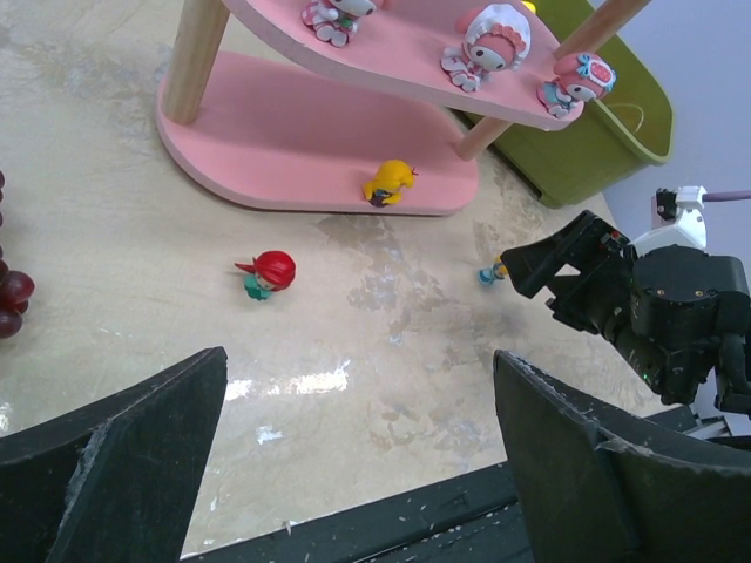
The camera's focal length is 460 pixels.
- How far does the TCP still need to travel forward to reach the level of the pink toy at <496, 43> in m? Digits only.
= 0.255
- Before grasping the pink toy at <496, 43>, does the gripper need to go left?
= no
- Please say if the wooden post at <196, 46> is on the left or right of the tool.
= left
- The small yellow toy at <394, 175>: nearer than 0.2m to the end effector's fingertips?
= no
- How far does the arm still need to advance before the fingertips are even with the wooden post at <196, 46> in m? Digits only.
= 0.271
